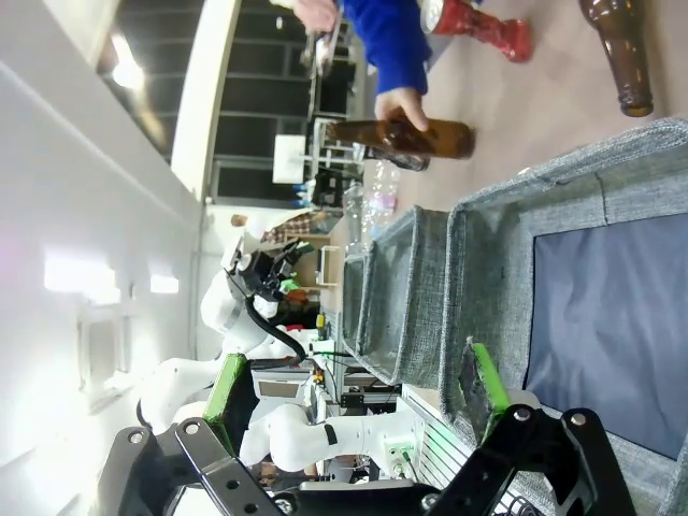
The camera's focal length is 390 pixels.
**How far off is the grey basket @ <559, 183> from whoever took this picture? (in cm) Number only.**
24.8

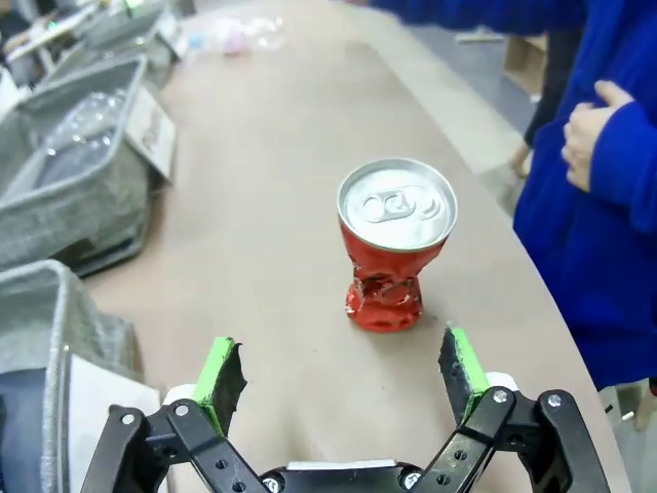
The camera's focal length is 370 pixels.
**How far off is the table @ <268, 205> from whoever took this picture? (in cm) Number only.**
33.0

